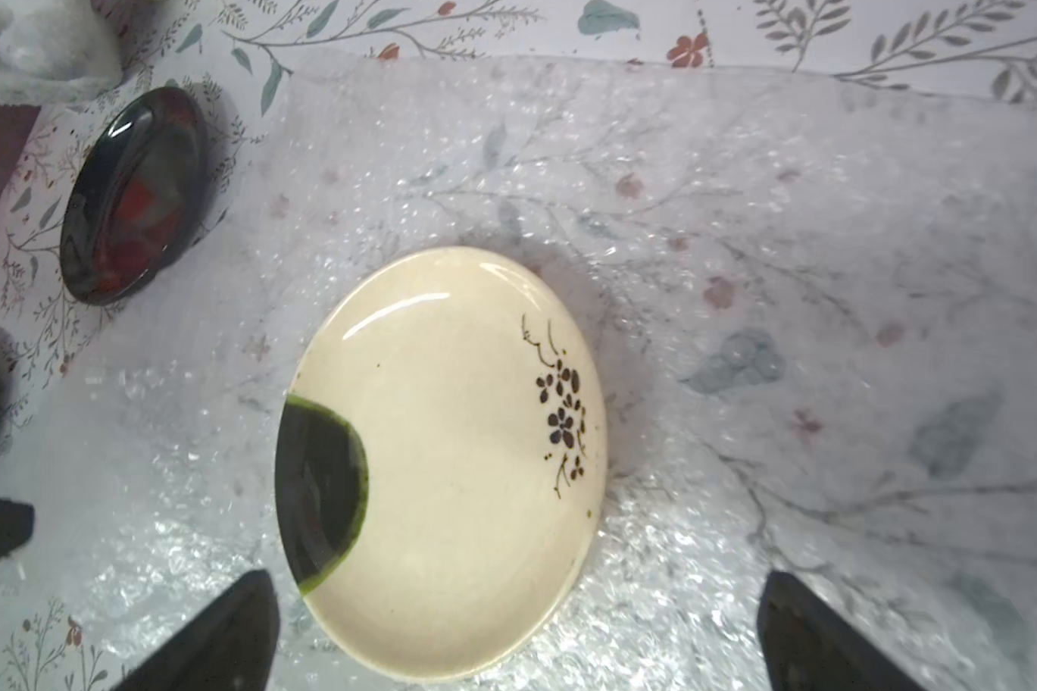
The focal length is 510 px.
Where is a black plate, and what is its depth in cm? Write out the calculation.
Location: (137, 195)
Edge pixels: (80, 301), (195, 100)
Size in pixels = √((195 − 80)² + (301 − 100)²) = 232 px
Real size ≈ 14.8 cm
Distance = focal length × real size / size in pixels = 510 × 14.8 / 232 = 32.5 cm
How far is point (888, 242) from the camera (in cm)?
16.9
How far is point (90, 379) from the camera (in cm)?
34.9
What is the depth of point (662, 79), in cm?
21.9
